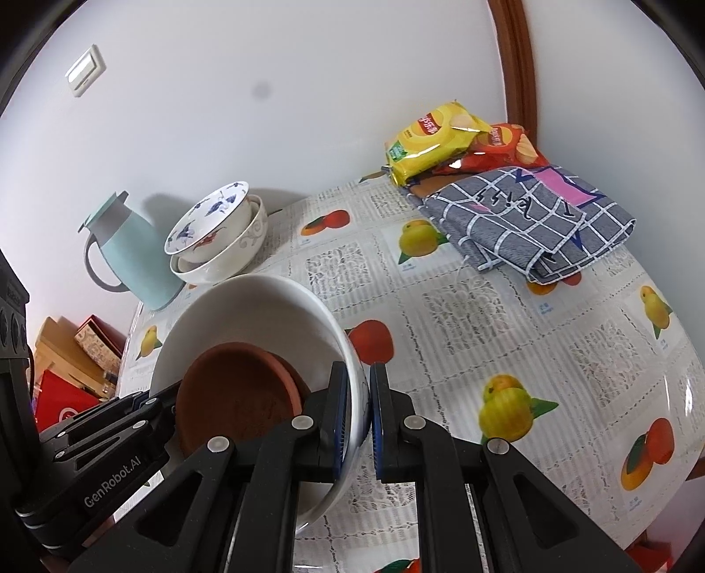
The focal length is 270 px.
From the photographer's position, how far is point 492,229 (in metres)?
0.251

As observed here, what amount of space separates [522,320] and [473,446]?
0.725 feet

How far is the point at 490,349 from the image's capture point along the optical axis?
9.36 inches

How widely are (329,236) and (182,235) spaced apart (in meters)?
0.282

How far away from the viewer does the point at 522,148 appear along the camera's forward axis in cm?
32.7

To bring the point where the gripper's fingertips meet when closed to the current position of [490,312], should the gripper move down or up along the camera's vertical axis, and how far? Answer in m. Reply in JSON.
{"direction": "up", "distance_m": 0.024}

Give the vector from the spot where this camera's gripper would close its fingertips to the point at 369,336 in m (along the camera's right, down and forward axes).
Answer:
(0.011, 0.001, 0.152)

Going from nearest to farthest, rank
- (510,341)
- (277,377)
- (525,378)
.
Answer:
(277,377) → (525,378) → (510,341)

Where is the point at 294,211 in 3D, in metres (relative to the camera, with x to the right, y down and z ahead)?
(-0.121, -0.170, 0.489)

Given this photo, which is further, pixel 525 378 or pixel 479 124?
pixel 479 124

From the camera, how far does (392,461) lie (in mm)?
66

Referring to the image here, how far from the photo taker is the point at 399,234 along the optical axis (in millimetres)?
362

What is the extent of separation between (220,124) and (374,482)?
567 mm

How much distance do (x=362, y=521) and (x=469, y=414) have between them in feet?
0.434

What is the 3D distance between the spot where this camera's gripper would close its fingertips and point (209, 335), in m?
0.088

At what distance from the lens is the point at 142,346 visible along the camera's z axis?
15.22 inches

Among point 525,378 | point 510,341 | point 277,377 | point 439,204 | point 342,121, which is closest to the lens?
point 277,377

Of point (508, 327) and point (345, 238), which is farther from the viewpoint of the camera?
point (345, 238)

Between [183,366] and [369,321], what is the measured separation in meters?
0.199

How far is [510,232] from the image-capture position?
0.790ft

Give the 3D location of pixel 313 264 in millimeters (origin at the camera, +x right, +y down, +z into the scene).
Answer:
(-60, -50, 365)

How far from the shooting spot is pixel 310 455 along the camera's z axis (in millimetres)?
68

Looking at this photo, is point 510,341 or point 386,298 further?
point 386,298

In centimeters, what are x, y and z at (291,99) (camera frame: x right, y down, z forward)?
(-11.7, -35.6, 37.4)

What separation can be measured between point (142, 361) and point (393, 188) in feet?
1.802

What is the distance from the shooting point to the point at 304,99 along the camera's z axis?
380 mm

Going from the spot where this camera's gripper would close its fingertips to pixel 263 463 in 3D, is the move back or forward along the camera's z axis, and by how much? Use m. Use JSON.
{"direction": "back", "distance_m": 0.070}
